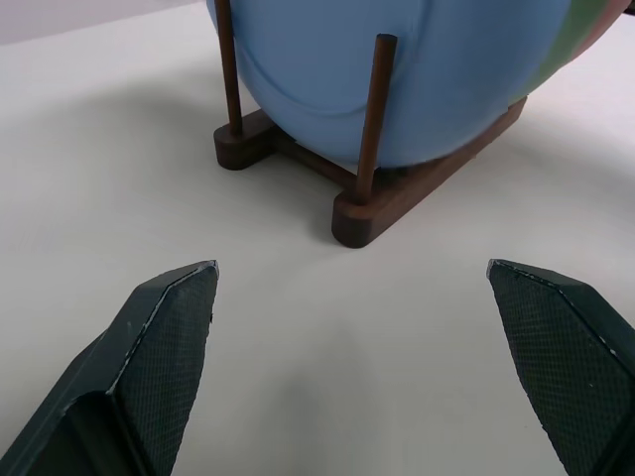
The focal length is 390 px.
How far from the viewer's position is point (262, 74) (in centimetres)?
20.4

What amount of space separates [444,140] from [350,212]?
0.181 ft

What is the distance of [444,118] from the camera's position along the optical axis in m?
0.165

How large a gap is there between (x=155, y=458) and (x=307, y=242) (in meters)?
0.142

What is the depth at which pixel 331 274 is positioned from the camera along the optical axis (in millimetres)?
187

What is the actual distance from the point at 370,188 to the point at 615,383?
0.473 feet

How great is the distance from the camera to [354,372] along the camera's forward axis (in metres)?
0.148

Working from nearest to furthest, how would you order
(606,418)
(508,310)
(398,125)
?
(606,418), (508,310), (398,125)

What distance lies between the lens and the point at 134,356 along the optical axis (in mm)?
61

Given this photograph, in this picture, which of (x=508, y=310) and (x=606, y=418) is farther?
(x=508, y=310)

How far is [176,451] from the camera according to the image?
7.2 centimetres

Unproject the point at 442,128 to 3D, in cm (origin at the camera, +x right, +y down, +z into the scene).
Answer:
(5.4, -4.9, 17.0)

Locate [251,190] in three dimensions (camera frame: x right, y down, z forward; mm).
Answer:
(-39, -28, 227)

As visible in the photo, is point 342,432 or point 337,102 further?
point 337,102

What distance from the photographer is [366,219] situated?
0.193 metres

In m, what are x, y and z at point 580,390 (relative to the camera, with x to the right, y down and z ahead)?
(0.045, 0.026, 0.067)

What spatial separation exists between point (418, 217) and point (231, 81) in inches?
5.14

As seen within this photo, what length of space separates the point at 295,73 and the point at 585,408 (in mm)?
173

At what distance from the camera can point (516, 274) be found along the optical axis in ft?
0.294

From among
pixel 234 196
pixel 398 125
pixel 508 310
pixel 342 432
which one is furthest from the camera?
pixel 234 196

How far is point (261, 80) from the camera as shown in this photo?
0.207 metres

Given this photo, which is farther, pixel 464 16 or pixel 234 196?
pixel 234 196
